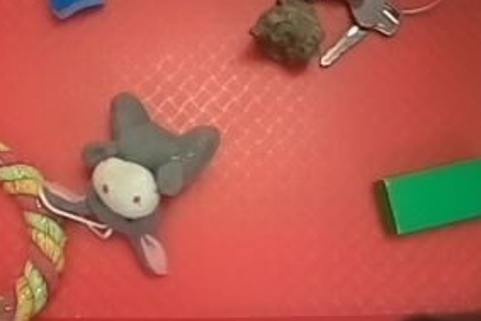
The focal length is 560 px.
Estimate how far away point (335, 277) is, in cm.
30.1
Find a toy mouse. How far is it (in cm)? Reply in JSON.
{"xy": [136, 162], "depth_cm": 29.0}
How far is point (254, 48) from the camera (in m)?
0.315
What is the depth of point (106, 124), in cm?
30.7
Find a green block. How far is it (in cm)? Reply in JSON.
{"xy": [451, 192], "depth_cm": 29.9}
